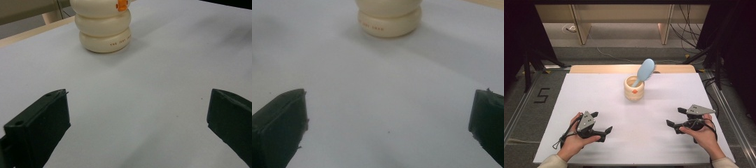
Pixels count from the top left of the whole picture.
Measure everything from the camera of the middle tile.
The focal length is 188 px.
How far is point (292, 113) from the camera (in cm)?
7.7
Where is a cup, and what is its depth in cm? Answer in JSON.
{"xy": [389, 8], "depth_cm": 25.3}
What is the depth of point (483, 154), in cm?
15.6
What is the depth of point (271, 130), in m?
0.063
